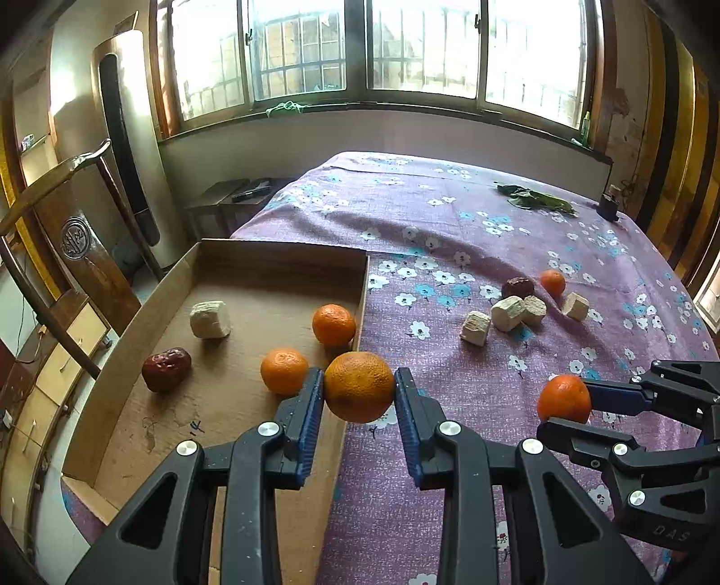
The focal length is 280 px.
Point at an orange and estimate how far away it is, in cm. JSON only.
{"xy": [358, 380], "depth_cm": 11.0}
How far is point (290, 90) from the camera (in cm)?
122.9
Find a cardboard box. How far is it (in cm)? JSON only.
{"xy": [271, 285], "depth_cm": 28.4}
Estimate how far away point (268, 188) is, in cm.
122.3
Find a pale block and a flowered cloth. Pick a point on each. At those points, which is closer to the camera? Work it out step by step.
Pale block: pixel (476, 326), depth: about 22.2 cm
Flowered cloth: pixel (446, 240), depth: about 32.7 cm
Compare the depths: 22.2 < 32.7
Closer to the camera: pale block
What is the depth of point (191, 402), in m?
0.183
